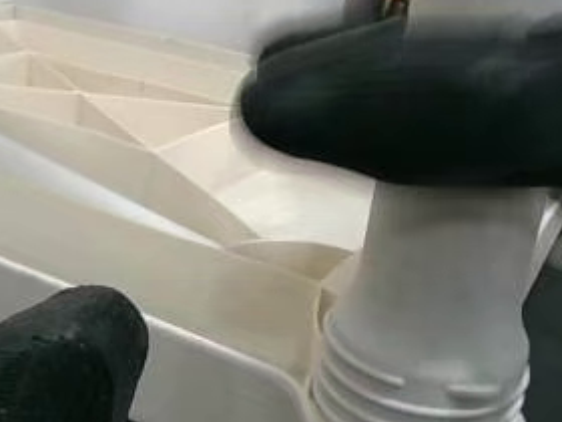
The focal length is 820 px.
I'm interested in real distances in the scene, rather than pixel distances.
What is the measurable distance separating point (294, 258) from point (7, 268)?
78 millimetres

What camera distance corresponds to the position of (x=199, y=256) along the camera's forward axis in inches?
8.85

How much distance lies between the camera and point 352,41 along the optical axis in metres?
0.134

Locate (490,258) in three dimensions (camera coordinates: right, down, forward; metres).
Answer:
(0.043, 0.010, 0.164)

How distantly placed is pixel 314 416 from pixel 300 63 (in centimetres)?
9.1

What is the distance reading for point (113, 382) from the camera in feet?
0.290

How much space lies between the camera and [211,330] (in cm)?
21.7

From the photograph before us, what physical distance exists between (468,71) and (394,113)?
0.013 m

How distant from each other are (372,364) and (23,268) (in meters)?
0.107

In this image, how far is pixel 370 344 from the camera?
0.176 m

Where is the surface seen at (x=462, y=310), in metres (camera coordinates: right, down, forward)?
(0.038, 0.021, 0.168)

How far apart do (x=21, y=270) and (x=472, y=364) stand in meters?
0.126

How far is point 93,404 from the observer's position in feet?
0.272

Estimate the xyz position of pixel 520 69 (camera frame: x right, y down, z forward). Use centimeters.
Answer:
(3.6, -2.1, 12.2)

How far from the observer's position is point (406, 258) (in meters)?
0.167

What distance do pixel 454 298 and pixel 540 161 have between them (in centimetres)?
4.8

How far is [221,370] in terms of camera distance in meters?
0.209

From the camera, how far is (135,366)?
0.323 feet
